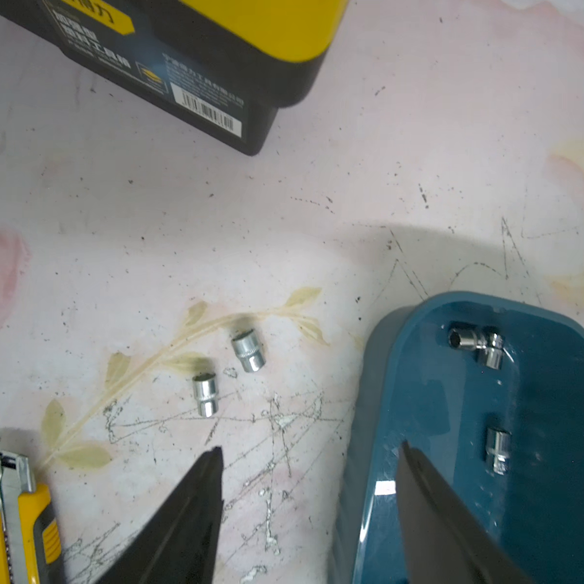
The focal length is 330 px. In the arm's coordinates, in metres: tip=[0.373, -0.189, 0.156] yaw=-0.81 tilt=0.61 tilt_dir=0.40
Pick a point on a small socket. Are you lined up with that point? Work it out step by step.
Small socket: pixel (247, 347)
Spot straight below the gripper: (263, 380)
Error right in the picture ≈ -0.012 m
Error up in the picture ≈ 0.024 m
Picture right, in the arm's axes = (cos(yaw), sin(yaw)) = (cos(-0.81), sin(-0.81)) = (0.689, -0.724)
Picture up, in the arm's axes = (-sin(yaw), cos(yaw)) = (0.724, 0.689)
Move = error right × picture right + error up × picture up = -0.012 × (0.689, -0.724) + 0.024 × (0.724, 0.689) = (0.009, 0.025) m
Goal = tip + move = (0.373, -0.189) + (0.009, 0.025) = (0.382, -0.164) m
Distance to move = √(0.009² + 0.025²) = 0.027 m
Lined up (within 0.02 m)? 0.027 ≥ 0.02, so no
